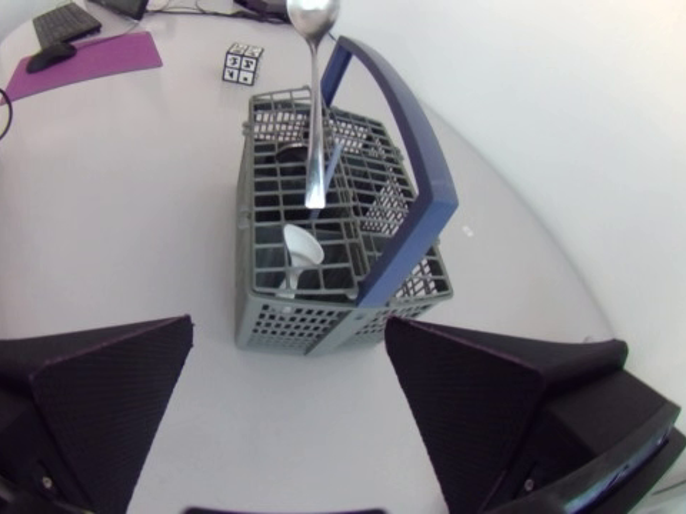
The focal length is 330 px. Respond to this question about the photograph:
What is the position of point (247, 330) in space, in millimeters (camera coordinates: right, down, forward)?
(-69, 55, 229)

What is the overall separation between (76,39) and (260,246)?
0.825m

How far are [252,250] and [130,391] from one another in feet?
0.431

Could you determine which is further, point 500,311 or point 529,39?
point 529,39

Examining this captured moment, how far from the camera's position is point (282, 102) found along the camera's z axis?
0.291 metres

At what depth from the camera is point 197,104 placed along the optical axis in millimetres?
437

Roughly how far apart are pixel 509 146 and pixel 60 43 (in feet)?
3.355

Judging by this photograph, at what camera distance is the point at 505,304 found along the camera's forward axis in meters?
0.435

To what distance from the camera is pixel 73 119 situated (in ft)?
1.089

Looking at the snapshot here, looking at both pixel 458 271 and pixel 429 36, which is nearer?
pixel 458 271

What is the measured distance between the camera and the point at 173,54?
20.13 inches

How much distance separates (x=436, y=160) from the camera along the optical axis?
148mm

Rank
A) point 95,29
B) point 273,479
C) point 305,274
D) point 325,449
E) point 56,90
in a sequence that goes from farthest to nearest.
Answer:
point 95,29 > point 56,90 > point 325,449 > point 273,479 > point 305,274

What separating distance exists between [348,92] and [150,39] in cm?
48.3

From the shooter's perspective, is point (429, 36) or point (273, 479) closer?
point (273, 479)

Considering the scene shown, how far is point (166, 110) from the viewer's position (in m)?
0.406

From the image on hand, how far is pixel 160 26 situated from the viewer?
588 mm

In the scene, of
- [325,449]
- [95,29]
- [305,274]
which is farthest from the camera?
[95,29]

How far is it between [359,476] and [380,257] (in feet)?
0.679

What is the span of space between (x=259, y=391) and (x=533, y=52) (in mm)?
752

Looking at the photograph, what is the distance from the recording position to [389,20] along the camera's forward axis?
0.694m

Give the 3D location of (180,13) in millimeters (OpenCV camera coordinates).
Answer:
(-453, -730, 674)

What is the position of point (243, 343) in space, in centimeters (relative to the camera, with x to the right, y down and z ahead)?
(-8.2, 7.4, 25.9)
